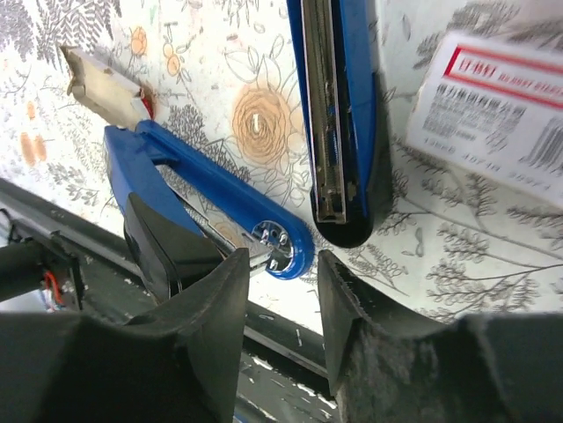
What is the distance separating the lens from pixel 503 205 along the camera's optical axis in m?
0.123

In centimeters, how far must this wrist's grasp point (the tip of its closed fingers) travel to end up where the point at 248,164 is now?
6.7

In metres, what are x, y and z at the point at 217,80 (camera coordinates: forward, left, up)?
(0.192, 0.037, 0.075)

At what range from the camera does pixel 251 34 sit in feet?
0.562

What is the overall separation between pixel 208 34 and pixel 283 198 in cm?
10.0

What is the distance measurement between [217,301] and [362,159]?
0.240 feet

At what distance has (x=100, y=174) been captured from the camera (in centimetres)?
30.2

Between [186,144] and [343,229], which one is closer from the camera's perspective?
[343,229]

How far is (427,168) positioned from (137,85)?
0.199 metres

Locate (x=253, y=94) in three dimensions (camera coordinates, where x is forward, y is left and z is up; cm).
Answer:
(17.9, 1.6, 6.3)

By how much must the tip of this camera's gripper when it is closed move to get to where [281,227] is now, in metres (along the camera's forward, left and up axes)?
(0.028, 0.001, 0.012)

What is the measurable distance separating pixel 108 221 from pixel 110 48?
0.147m

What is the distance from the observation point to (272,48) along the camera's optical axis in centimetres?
16.6

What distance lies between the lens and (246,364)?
236 mm

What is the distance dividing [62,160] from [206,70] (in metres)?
0.233

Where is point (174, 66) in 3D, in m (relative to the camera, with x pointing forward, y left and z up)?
(0.211, 0.068, 0.092)

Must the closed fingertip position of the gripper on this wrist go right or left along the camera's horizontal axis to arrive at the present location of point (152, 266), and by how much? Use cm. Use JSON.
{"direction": "left", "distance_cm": 5.4}

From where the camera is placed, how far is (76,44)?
27.5 centimetres

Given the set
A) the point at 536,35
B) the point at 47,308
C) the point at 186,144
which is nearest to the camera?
the point at 536,35

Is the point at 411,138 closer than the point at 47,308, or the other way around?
the point at 411,138

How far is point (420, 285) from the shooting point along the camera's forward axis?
5.85 inches

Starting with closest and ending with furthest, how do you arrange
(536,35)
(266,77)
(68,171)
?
(536,35) < (266,77) < (68,171)

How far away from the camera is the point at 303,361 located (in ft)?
0.721

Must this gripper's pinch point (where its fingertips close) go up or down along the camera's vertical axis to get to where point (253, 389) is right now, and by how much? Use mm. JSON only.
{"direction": "down", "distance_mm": 103}

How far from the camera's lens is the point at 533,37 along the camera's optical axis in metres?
0.107

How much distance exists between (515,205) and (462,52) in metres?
0.056

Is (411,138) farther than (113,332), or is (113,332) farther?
(411,138)
